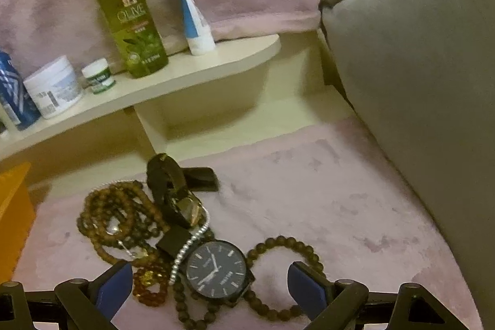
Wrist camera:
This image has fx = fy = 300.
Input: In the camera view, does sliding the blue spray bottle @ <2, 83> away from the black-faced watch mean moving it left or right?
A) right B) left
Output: B
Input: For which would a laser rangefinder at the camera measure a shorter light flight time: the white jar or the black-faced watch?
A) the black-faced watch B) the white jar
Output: A
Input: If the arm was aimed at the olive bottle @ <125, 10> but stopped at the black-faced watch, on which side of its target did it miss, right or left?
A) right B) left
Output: A
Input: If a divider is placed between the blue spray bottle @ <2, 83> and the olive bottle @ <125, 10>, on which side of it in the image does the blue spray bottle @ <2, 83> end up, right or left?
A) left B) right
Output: A
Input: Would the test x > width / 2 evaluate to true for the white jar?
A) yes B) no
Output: B
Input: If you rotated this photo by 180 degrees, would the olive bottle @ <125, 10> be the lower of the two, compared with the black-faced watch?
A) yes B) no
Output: A
